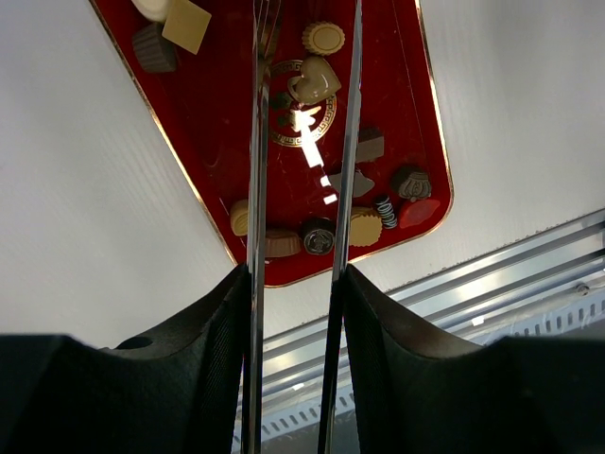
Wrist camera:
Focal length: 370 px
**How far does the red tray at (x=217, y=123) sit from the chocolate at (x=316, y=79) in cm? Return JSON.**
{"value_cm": 6.9}

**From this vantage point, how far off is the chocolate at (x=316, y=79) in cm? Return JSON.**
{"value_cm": 22.6}

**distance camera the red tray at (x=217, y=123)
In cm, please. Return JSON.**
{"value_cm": 24.3}

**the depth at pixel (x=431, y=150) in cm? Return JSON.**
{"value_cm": 25.8}

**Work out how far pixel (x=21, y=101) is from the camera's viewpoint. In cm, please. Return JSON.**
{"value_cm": 22.7}

